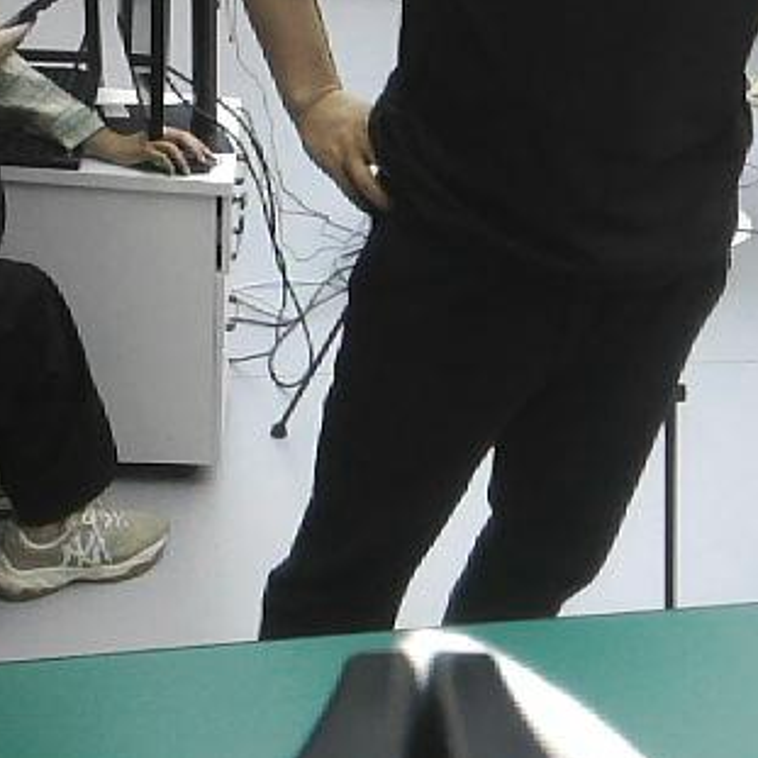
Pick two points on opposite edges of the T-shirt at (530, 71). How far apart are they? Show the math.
Real span ~ 31.2 cm
Opposite edges: (400, 57), (744, 94)
Apparent span = sqrt((744 - 400)**2 + (94 - 57)**2) = 346 px
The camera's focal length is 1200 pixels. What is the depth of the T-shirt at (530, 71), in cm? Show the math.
Distance = focal length * real span / apparent span = 1200 * 31.2 / 346 = 108.2 cm
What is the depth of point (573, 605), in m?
2.000
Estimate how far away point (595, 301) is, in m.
1.198
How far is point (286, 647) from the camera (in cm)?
80.3
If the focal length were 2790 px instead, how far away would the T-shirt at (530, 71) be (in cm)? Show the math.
Distance = focal length * real span / apparent span = 2790 * 31.2 / 346 = 251.6 cm
